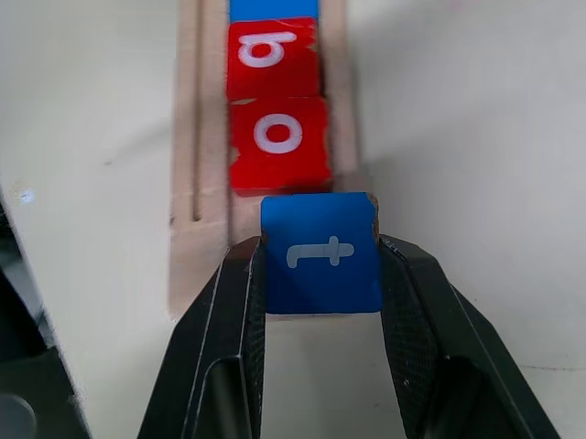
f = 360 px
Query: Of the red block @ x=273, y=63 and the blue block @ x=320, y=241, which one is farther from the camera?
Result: Between the blue block @ x=320, y=241 and the red block @ x=273, y=63, the object deeper in the scene is the red block.
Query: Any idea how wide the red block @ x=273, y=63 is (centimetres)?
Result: The width across the red block @ x=273, y=63 works out to 3 cm.
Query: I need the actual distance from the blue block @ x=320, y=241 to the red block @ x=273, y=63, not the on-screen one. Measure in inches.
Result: Straight-line distance, the blue block @ x=320, y=241 to the red block @ x=273, y=63: 3 in.
